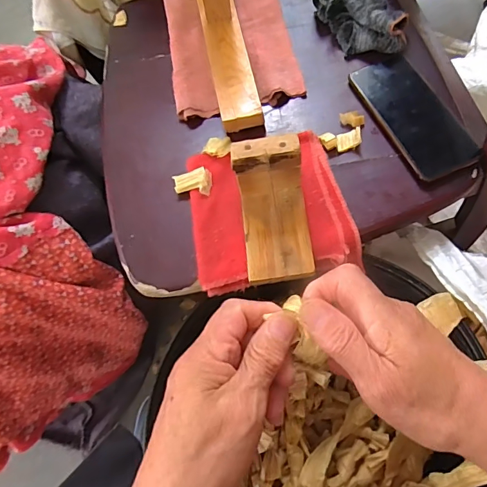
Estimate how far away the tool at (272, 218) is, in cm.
37.4
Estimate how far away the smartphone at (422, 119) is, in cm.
46.3
